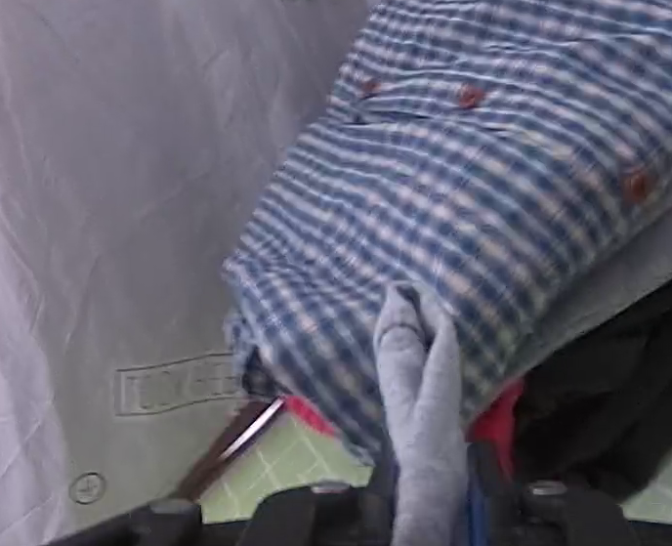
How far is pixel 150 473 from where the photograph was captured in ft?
1.828

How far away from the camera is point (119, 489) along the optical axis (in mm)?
551

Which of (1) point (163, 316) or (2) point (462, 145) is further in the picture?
(1) point (163, 316)

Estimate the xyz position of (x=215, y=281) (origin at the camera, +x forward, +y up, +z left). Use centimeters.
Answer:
(54.3, -0.6, 9.1)

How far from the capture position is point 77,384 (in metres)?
0.516

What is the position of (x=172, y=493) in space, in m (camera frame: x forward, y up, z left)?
(0.581, -0.182, 0.140)

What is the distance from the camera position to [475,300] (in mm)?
230

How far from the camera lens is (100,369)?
1.707 feet

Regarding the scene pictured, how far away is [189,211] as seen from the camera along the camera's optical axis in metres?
0.523

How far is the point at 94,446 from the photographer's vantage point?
53.2 centimetres

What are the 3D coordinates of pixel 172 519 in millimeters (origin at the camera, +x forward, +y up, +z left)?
(86, -30, 21)

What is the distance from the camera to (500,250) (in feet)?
0.769

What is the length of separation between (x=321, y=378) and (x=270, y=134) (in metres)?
0.326

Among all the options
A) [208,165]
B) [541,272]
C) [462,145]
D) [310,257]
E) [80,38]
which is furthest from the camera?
[208,165]

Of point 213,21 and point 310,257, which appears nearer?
point 310,257

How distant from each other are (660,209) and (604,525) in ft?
0.708

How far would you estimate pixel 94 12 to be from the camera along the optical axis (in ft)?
1.531

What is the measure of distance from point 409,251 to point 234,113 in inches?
11.91

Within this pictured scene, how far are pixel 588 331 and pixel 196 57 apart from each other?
0.353 meters

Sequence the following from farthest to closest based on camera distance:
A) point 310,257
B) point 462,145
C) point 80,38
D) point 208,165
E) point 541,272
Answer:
1. point 208,165
2. point 80,38
3. point 310,257
4. point 462,145
5. point 541,272

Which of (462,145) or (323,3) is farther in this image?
(323,3)

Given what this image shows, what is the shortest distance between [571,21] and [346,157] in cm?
12.7

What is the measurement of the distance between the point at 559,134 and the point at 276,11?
0.326 metres
